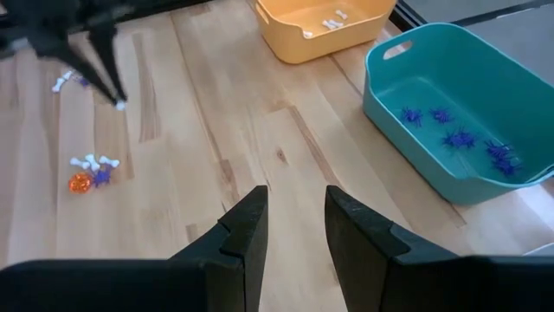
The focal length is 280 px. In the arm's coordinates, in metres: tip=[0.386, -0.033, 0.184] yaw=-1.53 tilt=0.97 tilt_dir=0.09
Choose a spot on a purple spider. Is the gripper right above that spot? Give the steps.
Purple spider: pixel (412, 115)
Going straight down, the gripper lands at: (299, 287)
Error right in the picture: about 0.154 m
Error up in the picture: about 0.200 m
Picture right, in the arm's axes = (cos(yaw), sin(yaw)) = (cos(-1.53), sin(-1.53)) = (0.041, -0.999)
Picture up, in the arm's axes = (-sin(yaw), cos(yaw)) = (0.999, 0.041)
Move = error right * picture right + error up * picture up = 0.154 * (0.041, -0.999) + 0.200 * (0.999, 0.041) = (0.206, -0.146) m
Goal = tip + move = (0.386, -0.033) + (0.206, -0.146) = (0.592, -0.179) m
Distance to move = sqrt(0.206^2 + (-0.146)^2) = 0.252 m
Lined up (within 0.02 m)? 0.252 >= 0.02, so no
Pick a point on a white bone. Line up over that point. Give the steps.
White bone: pixel (89, 157)
Going straight down, the gripper lands at: (299, 287)
Error right in the picture: about -0.252 m
Error up in the picture: about 0.144 m
Picture right, in the arm's axes = (cos(yaw), sin(yaw)) = (cos(-1.53), sin(-1.53)) = (0.041, -0.999)
Picture up, in the arm's axes = (-sin(yaw), cos(yaw)) = (0.999, 0.041)
Move = error right * picture right + error up * picture up = -0.252 * (0.041, -0.999) + 0.144 * (0.999, 0.041) = (0.134, 0.258) m
Goal = tip + move = (0.386, -0.033) + (0.134, 0.258) = (0.520, 0.225) m
Distance to move = sqrt(0.134^2 + 0.258^2) = 0.291 m
Lined up already (within 0.02 m)? 0.291 >= 0.02, so no
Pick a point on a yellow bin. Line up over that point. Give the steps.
Yellow bin: pixel (300, 40)
Going straight down, the gripper lands at: (299, 287)
Error right in the picture: about 0.015 m
Error up in the picture: about 0.289 m
Picture right, in the arm's axes = (cos(yaw), sin(yaw)) = (cos(-1.53), sin(-1.53)) = (0.041, -0.999)
Picture up, in the arm's axes = (-sin(yaw), cos(yaw)) = (0.999, 0.041)
Move = error right * picture right + error up * picture up = 0.015 * (0.041, -0.999) + 0.289 * (0.999, 0.041) = (0.289, -0.003) m
Goal = tip + move = (0.386, -0.033) + (0.289, -0.003) = (0.675, -0.036) m
Distance to move = sqrt(0.289^2 + (-0.003)^2) = 0.289 m
Lined up already (within 0.02 m)? 0.289 >= 0.02, so no
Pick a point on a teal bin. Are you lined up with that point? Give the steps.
Teal bin: pixel (453, 74)
Going straight down, the gripper lands at: (299, 287)
Error right in the picture: about 0.211 m
Error up in the picture: about 0.246 m
Picture right, in the arm's axes = (cos(yaw), sin(yaw)) = (cos(-1.53), sin(-1.53)) = (0.041, -0.999)
Picture up, in the arm's axes = (-sin(yaw), cos(yaw)) = (0.999, 0.041)
Move = error right * picture right + error up * picture up = 0.211 * (0.041, -0.999) + 0.246 * (0.999, 0.041) = (0.254, -0.201) m
Goal = tip + move = (0.386, -0.033) + (0.254, -0.201) = (0.640, -0.234) m
Distance to move = sqrt(0.254^2 + (-0.201)^2) = 0.324 m
Lined up (within 0.02 m)? 0.324 >= 0.02, so no
